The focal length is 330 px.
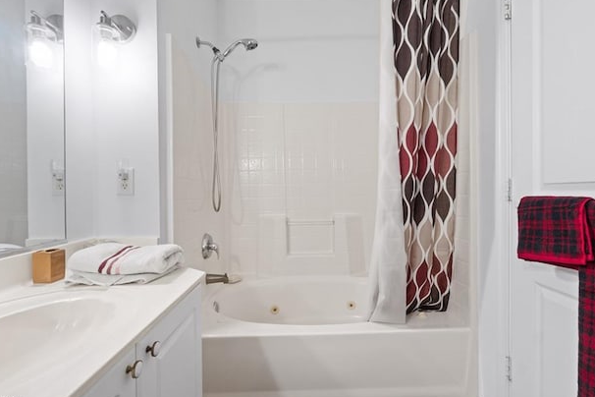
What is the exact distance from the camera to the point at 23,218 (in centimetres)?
103

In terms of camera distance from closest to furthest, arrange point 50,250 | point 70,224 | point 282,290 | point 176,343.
1. point 176,343
2. point 50,250
3. point 70,224
4. point 282,290

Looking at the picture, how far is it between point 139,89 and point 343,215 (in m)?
1.51

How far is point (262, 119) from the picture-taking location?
94.9 inches

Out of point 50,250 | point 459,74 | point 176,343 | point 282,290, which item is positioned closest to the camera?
point 176,343

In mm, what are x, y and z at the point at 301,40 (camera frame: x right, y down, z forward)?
(34, -1143, 2419)

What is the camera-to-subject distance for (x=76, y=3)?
1.34 m

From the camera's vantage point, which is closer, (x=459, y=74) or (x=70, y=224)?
(x=70, y=224)

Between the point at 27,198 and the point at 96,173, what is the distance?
355mm

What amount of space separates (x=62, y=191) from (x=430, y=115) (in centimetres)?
153

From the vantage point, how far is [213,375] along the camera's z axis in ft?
4.58

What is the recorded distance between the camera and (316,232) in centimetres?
240

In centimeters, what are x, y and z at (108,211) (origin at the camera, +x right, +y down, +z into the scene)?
(-77, 5, 138)

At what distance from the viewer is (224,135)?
2.40 meters

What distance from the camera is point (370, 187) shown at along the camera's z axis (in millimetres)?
2404

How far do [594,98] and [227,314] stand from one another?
1.93 m

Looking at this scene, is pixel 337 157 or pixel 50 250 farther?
pixel 337 157

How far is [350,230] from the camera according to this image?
7.84 feet

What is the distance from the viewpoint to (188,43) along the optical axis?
5.76 feet

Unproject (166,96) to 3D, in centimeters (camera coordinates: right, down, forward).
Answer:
(-57, -44, 146)

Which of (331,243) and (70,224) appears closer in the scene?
(70,224)

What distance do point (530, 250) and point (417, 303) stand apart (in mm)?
638

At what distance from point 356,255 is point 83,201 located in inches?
66.3
